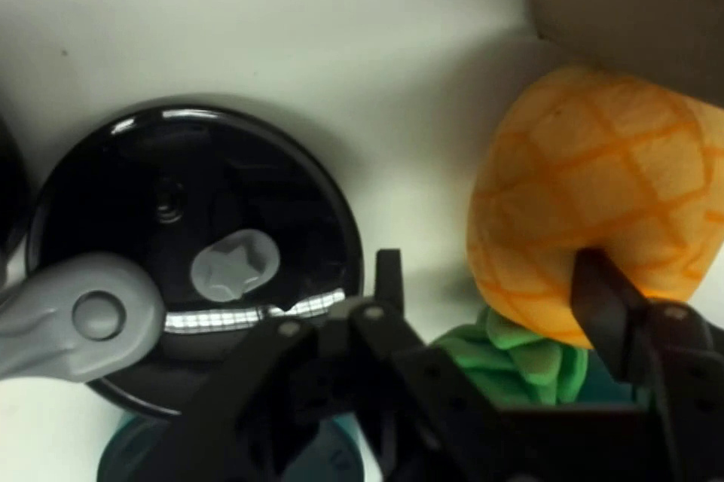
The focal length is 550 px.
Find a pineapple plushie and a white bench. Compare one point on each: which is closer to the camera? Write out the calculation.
Pineapple plushie: at (599, 181), depth ~ 15.0 cm
White bench: at (365, 23), depth ~ 18.6 cm
Depths: 15.0 < 18.6
Answer: pineapple plushie
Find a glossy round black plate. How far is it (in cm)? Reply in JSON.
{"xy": [230, 181], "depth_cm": 19.1}
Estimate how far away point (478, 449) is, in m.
0.076
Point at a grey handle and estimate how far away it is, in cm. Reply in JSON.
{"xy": [53, 335], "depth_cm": 19.0}
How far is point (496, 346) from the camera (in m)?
0.186
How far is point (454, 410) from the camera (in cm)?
8.7
